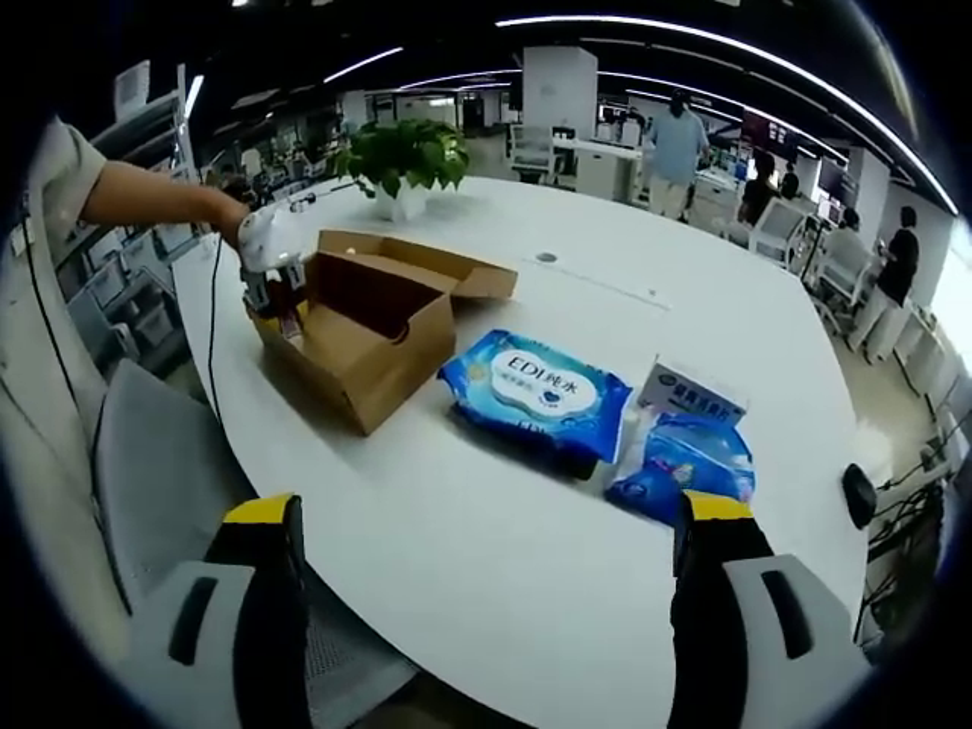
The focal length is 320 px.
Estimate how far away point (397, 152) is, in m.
0.634
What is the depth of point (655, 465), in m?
0.232
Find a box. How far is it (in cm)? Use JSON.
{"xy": [673, 388], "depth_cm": 29.2}
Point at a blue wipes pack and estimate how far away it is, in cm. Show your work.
Position in the image: (514, 386)
Opposite edges: (448, 363), (621, 423)
Span in the image = sqrt((621 - 448)^2 + (423 - 363)^2) = 183 px
Physical span ≈ 17.5 cm
Distance from the camera = focal length * physical span / span in the image = 320 * 17.5 / 183 = 30.6 cm
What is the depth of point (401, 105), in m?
4.593
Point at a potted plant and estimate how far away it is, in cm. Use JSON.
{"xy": [397, 163], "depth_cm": 65.1}
